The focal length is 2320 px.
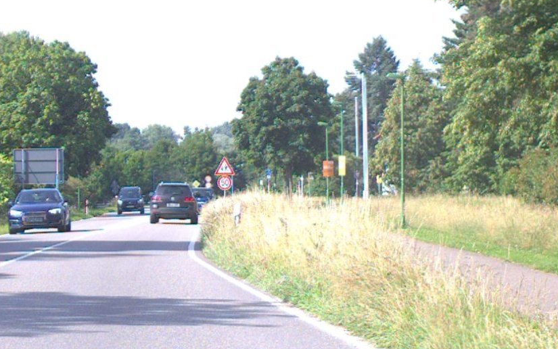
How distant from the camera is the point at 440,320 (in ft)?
64.7

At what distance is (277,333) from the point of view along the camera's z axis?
23211 millimetres

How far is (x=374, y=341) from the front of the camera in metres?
21.9

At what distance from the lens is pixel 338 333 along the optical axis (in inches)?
910

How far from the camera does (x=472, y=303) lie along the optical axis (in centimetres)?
1970

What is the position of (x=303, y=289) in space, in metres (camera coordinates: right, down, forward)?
(0.31, 1.44, 29.17)

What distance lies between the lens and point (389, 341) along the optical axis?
21762 millimetres

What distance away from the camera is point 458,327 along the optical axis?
19216mm

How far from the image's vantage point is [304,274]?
31369 mm

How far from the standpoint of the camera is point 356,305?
24959 mm
